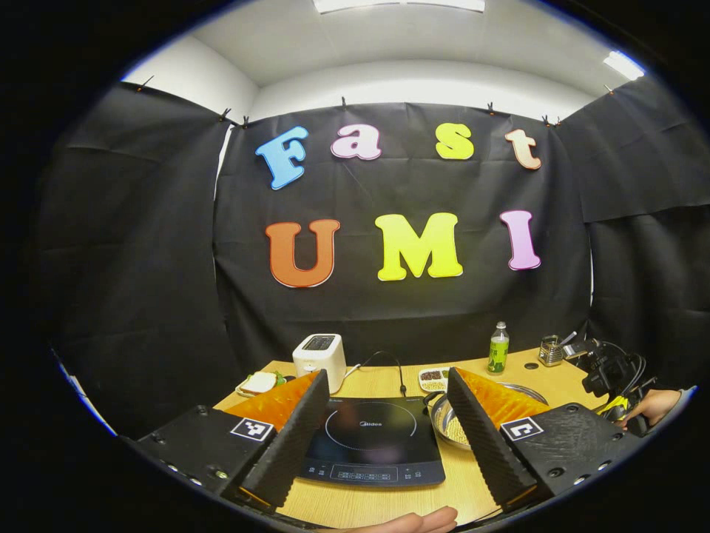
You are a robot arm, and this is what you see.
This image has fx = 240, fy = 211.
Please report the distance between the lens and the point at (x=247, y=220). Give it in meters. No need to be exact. The camera is 0.96 m from the point at (x=247, y=220).
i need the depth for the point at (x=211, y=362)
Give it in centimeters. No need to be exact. It's about 75 cm away.
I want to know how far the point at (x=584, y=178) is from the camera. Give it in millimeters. 684 mm or so.
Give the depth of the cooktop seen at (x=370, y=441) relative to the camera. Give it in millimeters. It's about 340 mm away.
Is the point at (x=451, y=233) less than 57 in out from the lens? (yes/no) Yes.
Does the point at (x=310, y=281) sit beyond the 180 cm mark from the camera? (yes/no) No.
